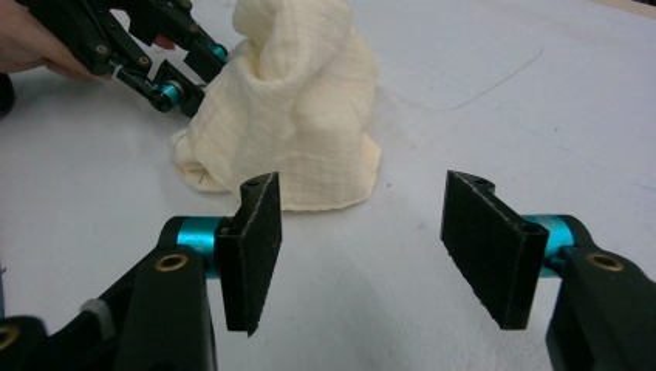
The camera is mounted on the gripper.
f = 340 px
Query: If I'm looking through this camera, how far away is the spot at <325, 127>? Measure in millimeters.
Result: 166 mm
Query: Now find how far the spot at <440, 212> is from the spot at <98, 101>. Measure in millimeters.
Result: 280 mm
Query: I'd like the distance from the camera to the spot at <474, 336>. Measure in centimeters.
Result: 14.0 cm
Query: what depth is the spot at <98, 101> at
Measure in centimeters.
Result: 27.5 cm
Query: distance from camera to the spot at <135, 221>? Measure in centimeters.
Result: 19.3 cm
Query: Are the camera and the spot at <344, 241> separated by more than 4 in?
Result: Yep
